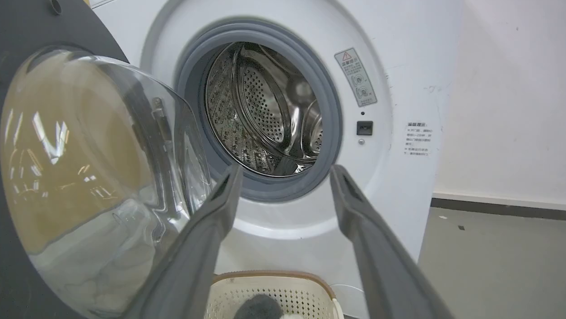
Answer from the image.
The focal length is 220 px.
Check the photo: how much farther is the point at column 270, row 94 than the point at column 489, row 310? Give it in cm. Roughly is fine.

The distance from the camera to the point at column 270, row 94 minus the distance to the point at column 489, row 310 comes out to 26 cm.

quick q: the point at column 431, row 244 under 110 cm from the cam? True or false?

True

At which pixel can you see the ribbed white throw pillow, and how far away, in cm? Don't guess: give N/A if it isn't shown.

N/A

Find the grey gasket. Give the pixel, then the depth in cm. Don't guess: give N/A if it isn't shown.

column 330, row 133, 35 cm

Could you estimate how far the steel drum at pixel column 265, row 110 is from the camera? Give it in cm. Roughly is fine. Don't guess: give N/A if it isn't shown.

Relative to the camera, the steel drum at pixel column 265, row 110 sits at a depth of 80 cm.

